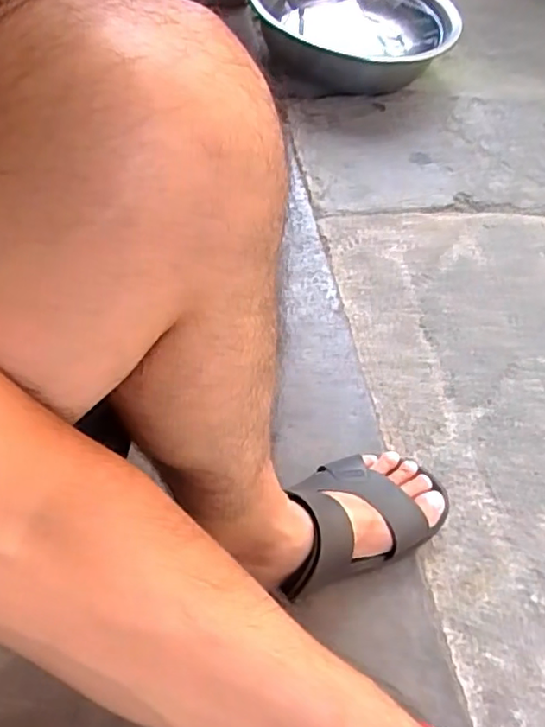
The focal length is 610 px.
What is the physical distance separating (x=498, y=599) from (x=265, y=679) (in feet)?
1.321

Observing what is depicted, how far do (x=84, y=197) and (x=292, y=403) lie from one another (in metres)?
0.505

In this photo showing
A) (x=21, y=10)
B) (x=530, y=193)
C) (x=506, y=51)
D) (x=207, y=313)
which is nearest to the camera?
(x=21, y=10)

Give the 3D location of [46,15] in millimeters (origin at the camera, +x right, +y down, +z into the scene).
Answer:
(-72, -111, 188)

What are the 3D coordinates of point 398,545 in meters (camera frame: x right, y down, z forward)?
(0.114, 0.164, 0.557)

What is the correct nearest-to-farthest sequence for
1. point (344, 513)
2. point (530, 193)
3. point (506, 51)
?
1. point (344, 513)
2. point (530, 193)
3. point (506, 51)

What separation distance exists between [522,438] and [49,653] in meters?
0.584

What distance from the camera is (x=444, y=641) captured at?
1.848 ft

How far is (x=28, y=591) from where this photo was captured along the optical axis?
0.786ft

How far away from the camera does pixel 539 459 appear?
0.685m

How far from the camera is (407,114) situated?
991 mm

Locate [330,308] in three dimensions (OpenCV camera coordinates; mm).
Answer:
(73, -70, 760)

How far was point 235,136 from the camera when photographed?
0.679ft

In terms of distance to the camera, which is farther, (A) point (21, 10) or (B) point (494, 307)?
(B) point (494, 307)

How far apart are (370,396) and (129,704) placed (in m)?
0.475

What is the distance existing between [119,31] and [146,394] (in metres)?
0.156

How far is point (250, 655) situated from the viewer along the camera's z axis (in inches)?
10.57

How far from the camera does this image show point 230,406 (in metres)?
0.308

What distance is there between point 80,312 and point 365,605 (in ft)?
1.464

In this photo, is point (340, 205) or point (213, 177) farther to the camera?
point (340, 205)

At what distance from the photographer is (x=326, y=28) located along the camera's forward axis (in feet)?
3.669

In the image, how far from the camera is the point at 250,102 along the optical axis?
0.212 meters

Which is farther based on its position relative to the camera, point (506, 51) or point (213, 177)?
point (506, 51)
